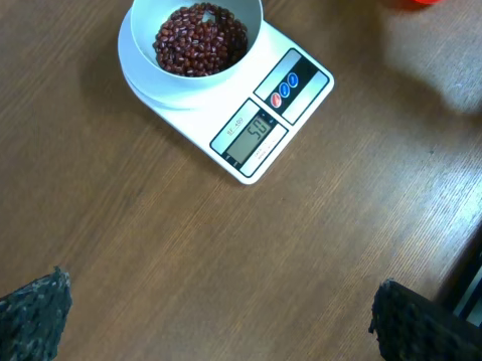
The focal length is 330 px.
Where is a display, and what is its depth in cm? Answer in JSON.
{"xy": [252, 136], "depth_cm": 34.3}
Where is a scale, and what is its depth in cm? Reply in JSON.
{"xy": [241, 118], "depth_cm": 34.3}
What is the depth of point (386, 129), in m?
0.358
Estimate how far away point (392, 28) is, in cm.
37.5
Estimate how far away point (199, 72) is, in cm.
31.9
